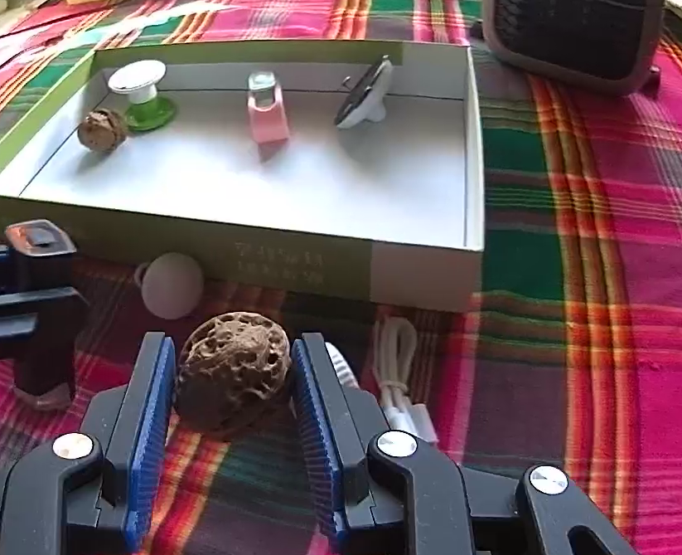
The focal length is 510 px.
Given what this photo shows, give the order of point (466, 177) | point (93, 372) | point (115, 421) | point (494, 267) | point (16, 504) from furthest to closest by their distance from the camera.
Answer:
point (466, 177), point (494, 267), point (93, 372), point (115, 421), point (16, 504)

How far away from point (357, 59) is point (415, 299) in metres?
0.15

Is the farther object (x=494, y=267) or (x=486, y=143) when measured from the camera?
(x=486, y=143)

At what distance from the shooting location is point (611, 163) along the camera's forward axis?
0.24 meters

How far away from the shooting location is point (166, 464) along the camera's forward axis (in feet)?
0.52

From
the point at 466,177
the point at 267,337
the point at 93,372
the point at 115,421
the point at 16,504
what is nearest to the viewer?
the point at 16,504

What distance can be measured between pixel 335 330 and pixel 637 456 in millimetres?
125

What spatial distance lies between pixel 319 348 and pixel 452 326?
89 mm

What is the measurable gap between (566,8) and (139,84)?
0.827 ft

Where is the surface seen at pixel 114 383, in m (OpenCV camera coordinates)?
(-0.084, 0.042, 0.177)

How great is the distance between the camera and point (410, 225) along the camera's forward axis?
0.723 feet

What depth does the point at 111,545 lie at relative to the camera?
0.06 meters

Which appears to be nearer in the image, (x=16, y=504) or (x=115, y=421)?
(x=16, y=504)

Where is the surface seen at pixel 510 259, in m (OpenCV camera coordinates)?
(0.072, -0.006, 0.208)

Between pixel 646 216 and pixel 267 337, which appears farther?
pixel 646 216

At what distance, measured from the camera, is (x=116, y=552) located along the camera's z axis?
0.06m

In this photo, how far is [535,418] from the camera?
0.17 meters

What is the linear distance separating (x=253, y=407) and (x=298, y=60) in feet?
0.74

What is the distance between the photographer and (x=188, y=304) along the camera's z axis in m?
0.19

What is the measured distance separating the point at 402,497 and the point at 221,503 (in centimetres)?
9.5

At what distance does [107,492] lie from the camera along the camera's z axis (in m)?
0.07

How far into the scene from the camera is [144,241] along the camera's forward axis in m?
0.19

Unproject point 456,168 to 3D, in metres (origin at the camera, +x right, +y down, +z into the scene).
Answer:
(0.057, -0.051, 0.241)
